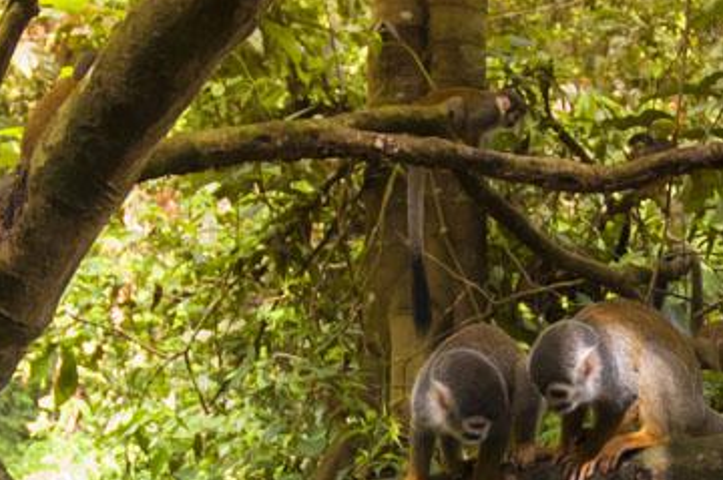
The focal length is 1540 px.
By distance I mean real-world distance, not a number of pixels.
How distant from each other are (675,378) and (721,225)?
4.40 feet

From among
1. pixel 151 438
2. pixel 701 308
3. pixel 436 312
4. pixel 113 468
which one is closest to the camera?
pixel 701 308

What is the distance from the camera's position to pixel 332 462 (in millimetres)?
4823

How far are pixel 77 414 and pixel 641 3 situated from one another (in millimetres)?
2928

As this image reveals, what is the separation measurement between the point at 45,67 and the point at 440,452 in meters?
2.83

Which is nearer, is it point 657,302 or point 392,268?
point 657,302

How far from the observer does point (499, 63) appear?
5570 millimetres

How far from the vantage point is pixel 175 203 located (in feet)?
23.0

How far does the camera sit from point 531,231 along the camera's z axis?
15.3 feet

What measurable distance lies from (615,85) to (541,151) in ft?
6.40

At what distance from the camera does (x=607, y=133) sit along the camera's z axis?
5329mm

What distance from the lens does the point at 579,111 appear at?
542 centimetres

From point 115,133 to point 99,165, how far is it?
8 centimetres

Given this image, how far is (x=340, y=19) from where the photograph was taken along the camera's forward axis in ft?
21.5

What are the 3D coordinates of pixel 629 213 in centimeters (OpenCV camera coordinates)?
(89, -9, 509)

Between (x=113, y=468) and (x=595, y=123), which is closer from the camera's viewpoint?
(x=595, y=123)

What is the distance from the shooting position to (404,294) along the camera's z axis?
16.6 feet

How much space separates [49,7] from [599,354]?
207 centimetres

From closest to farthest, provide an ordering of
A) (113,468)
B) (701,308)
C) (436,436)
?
(436,436), (701,308), (113,468)

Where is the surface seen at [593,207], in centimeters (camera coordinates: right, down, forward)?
(80, -11, 530)

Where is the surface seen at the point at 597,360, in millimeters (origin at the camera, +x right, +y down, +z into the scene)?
(541, 276, 3503)

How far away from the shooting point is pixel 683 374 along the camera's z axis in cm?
366

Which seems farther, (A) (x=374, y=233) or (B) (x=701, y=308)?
(A) (x=374, y=233)
